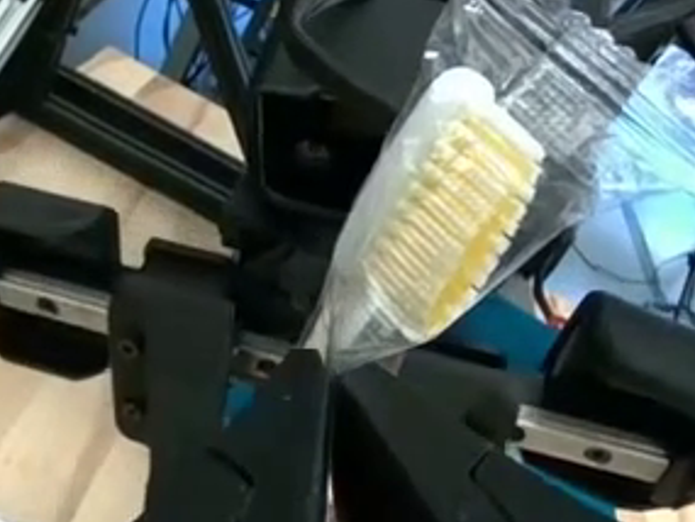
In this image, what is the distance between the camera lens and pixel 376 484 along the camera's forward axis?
0.266ft

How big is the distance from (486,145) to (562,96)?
18 millimetres

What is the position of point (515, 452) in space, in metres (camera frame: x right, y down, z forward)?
(0.038, 0.044, 0.190)

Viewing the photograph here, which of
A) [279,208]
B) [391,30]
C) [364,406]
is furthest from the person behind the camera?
[279,208]

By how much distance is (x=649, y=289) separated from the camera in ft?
10.388

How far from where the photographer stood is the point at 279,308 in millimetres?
195

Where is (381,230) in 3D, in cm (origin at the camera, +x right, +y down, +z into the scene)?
(0.4, -0.4, 10.5)

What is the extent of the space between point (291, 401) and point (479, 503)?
27mm

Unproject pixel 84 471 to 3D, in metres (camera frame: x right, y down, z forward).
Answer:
(-0.125, 0.100, 0.367)

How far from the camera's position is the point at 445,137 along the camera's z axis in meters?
0.102

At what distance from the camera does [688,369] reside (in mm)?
177

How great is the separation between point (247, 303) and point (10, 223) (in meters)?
0.060

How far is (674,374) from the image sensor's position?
0.575 feet

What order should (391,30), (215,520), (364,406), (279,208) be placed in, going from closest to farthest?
(215,520), (364,406), (391,30), (279,208)

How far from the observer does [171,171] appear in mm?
581

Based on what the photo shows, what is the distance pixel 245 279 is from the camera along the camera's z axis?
195mm

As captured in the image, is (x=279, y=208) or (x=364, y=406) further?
(x=279, y=208)

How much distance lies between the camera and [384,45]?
16.6 cm

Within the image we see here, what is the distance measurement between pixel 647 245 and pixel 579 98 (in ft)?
11.676

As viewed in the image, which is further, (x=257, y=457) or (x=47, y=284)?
(x=47, y=284)

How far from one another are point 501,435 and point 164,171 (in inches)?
17.60

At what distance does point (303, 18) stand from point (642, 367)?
0.103 meters

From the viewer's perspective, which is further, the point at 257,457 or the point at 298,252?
the point at 298,252
